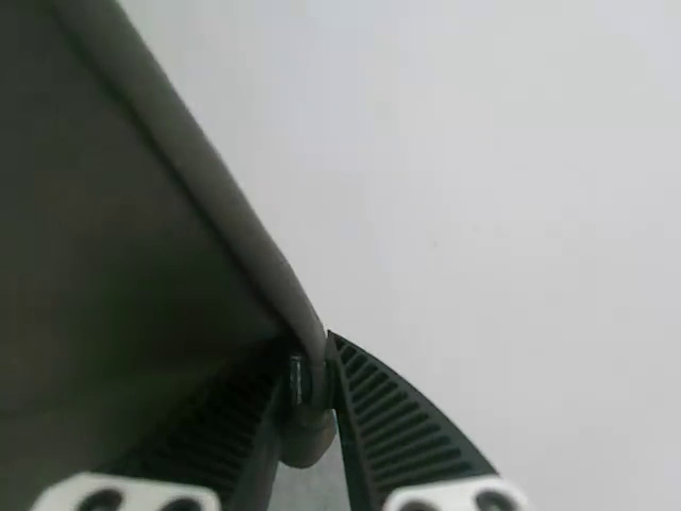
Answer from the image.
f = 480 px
Between the spot at pixel (367, 439) and the spot at pixel (335, 252), what's closest to the camera?
Answer:
The spot at pixel (367, 439) is closer.
If I'm looking through this camera, how far away is the spot at pixel (255, 27), in m? Round it.
Answer:
Roughly 0.28 m from the viewpoint.
Report the depth value at the spot at pixel (140, 473). (Unit: m) Round it.
Answer:
Estimated at 0.08 m.
Estimate how far from the lens the spot at pixel (247, 68) is. (Unit: m) Round it.
Answer:
I'd say 0.29 m.
The spot at pixel (119, 490) to the spot at pixel (247, 68), how far, in m? Round it.
Answer:
Roughly 0.26 m.
Let me know the depth of the spot at pixel (119, 490). (Unit: m) Round it.
Answer:
Around 0.07 m.
